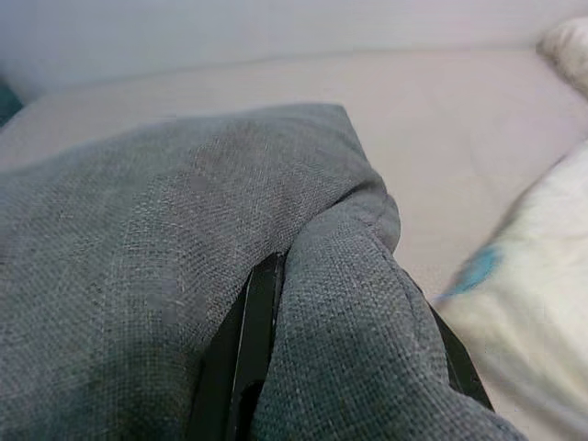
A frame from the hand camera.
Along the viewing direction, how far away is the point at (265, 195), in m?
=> 0.116 m.
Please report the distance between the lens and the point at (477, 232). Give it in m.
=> 0.439 m.
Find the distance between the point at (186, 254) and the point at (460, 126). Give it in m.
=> 0.620 m.
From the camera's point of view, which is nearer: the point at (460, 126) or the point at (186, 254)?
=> The point at (186, 254).
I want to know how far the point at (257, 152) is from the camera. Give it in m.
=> 0.128 m.
